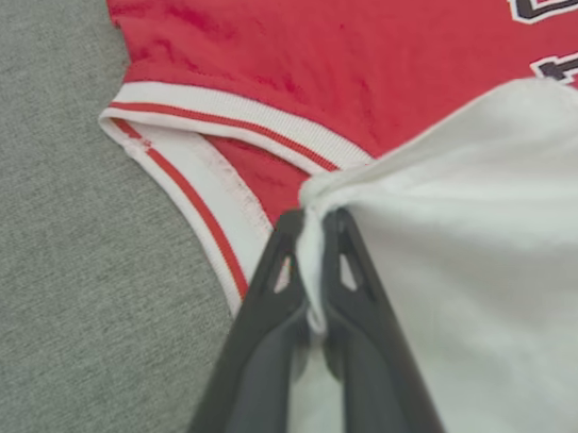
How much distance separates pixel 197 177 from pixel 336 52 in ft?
0.220

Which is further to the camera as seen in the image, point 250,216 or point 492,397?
point 250,216

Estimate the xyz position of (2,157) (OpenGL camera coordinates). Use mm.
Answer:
(-97, 20, -177)

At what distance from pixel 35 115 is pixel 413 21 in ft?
0.460

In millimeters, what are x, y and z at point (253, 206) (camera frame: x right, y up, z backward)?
(-11, 3, -162)

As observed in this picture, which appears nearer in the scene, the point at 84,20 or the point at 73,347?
the point at 73,347

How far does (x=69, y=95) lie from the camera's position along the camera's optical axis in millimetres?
186

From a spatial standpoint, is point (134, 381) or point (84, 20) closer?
point (134, 381)

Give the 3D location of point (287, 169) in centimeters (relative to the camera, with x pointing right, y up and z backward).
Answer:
(0.0, 1.5, -16.5)

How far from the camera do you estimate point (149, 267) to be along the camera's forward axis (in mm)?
158

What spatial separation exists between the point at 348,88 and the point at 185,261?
0.079 meters

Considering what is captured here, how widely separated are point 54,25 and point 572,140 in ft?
0.617

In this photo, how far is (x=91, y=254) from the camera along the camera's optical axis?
16.1cm

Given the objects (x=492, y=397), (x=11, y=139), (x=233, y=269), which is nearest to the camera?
(x=492, y=397)

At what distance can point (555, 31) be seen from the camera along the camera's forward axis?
0.182 meters

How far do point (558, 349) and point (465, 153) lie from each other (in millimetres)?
56

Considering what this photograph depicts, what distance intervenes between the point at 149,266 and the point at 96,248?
18mm

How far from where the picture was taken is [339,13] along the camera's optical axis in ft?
0.622

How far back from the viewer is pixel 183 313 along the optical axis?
5.99 inches

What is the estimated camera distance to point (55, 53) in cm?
19.5

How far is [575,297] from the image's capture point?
13.6cm

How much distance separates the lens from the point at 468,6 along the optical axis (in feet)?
0.618

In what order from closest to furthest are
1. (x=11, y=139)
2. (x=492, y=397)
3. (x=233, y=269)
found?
(x=492, y=397) < (x=233, y=269) < (x=11, y=139)
